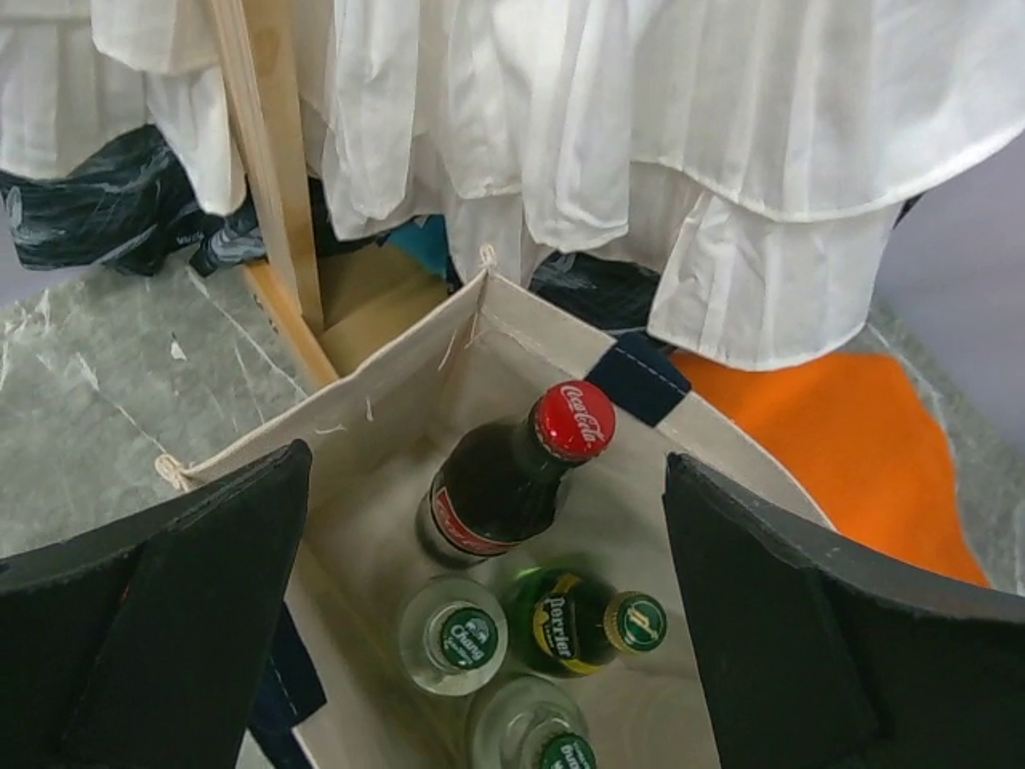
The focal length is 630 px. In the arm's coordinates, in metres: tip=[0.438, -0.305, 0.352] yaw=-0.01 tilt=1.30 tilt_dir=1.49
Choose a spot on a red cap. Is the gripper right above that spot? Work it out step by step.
Red cap: pixel (574, 415)
Spot straight below the gripper: (391, 592)
Error right in the picture ≈ 0.039 m
Error up in the picture ≈ 0.032 m
Picture right, in the arm's axes = (cos(yaw), sin(yaw)) = (cos(-0.01), sin(-0.01)) = (1.000, -0.010)
Picture up, in the arm's axes = (-sin(yaw), cos(yaw)) = (0.010, 1.000)
Move = error right × picture right + error up × picture up = 0.039 × (1.000, -0.010) + 0.032 × (0.010, 1.000) = (0.039, 0.032) m
Target = tip + move = (0.438, -0.305) + (0.039, 0.032) = (0.477, -0.273) m
Distance to move = √(0.039² + 0.032²) = 0.050 m
Lined up (within 0.02 m)? 0.050 ≥ 0.02, so no
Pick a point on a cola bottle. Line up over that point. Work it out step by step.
Cola bottle: pixel (492, 497)
Spot straight below the gripper: (391, 592)
Error right in the picture ≈ 0.029 m
Error up in the picture ≈ 0.023 m
Picture right, in the arm's axes = (cos(yaw), sin(yaw)) = (cos(-0.01), sin(-0.01)) = (1.000, -0.010)
Picture up, in the arm's axes = (-sin(yaw), cos(yaw)) = (0.010, 1.000)
Move = error right × picture right + error up × picture up = 0.029 × (1.000, -0.010) + 0.023 × (0.010, 1.000) = (0.029, 0.023) m
Target = tip + move = (0.438, -0.305) + (0.029, 0.023) = (0.467, -0.282) m
Distance to move = √(0.029² + 0.023²) = 0.037 m
Lined up before the move (within 0.02 m)? 0.037 ≥ 0.02, so no
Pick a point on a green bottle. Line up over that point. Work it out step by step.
Green bottle: pixel (570, 624)
Spot straight below the gripper: (391, 592)
Error right in the picture ≈ 0.089 m
Error up in the picture ≈ -0.025 m
Picture right, in the arm's axes = (cos(yaw), sin(yaw)) = (cos(-0.01), sin(-0.01)) = (1.000, -0.010)
Picture up, in the arm's axes = (-sin(yaw), cos(yaw)) = (0.010, 1.000)
Move = error right × picture right + error up × picture up = 0.089 × (1.000, -0.010) + (-0.025) × (0.010, 1.000) = (0.089, -0.026) m
Target = tip + move = (0.438, -0.305) + (0.089, -0.026) = (0.527, -0.331) m
Distance to move = √(0.089² + (-0.026)²) = 0.093 m
Lined up before the move (within 0.02 m)? 0.093 ≥ 0.02, so no
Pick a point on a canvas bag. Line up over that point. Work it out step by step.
Canvas bag: pixel (482, 356)
Spot straight below the gripper: (391, 592)
Error right in the picture ≈ 0.022 m
Error up in the picture ≈ 0.091 m
Picture right, in the arm's axes = (cos(yaw), sin(yaw)) = (cos(-0.01), sin(-0.01)) = (1.000, -0.010)
Picture up, in the arm's axes = (-sin(yaw), cos(yaw)) = (0.010, 1.000)
Move = error right × picture right + error up × picture up = 0.022 × (1.000, -0.010) + 0.091 × (0.010, 1.000) = (0.023, 0.091) m
Target = tip + move = (0.438, -0.305) + (0.023, 0.091) = (0.461, -0.214) m
Distance to move = √(0.023² + 0.091²) = 0.094 m
Lined up before the move (within 0.02 m)? 0.094 ≥ 0.02, so no
